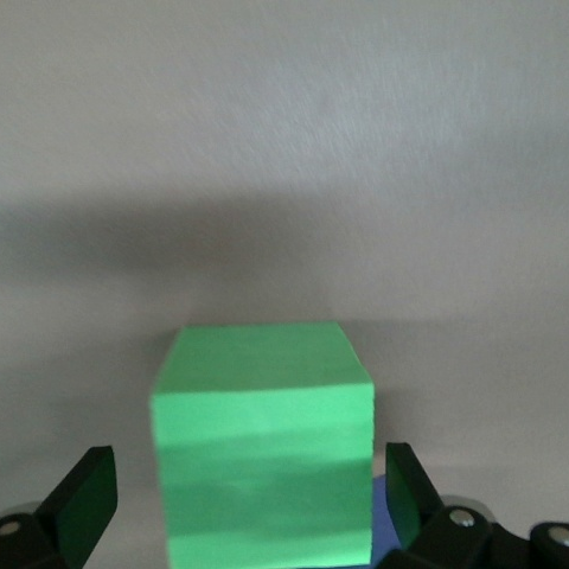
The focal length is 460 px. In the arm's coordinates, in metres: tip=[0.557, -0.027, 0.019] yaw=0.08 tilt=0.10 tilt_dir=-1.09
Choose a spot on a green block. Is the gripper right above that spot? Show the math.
Green block: pixel (261, 446)
Spot straight below the gripper: (251, 453)
Offset right in the image ≈ 0.004 m
Offset up in the image ≈ 0.026 m
Image right, in the arm's axes = (cos(yaw), sin(yaw)) = (cos(0.08), sin(0.08)) = (0.997, 0.080)
Image up, in the arm's axes = (-sin(yaw), cos(yaw)) = (-0.080, 0.997)
Move = offset right * image right + offset up * image up = 0.004 * (0.997, 0.080) + 0.026 * (-0.080, 0.997) = (0.002, 0.026) m
Target = tip + move = (0.557, -0.027) + (0.002, 0.026) = (0.559, -0.001) m
Distance to move = sqrt(0.002^2 + 0.026^2) = 0.026 m
Lined up (within 0.02 m)? 0.026 >= 0.02, so no
